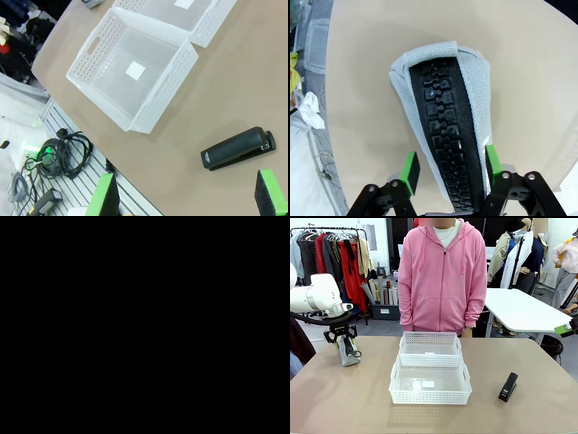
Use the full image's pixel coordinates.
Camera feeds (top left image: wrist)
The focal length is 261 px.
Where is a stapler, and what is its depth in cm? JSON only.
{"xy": [238, 147], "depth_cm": 38.3}
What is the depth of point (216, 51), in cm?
51.8
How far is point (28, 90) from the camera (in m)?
2.196
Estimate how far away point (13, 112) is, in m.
1.860
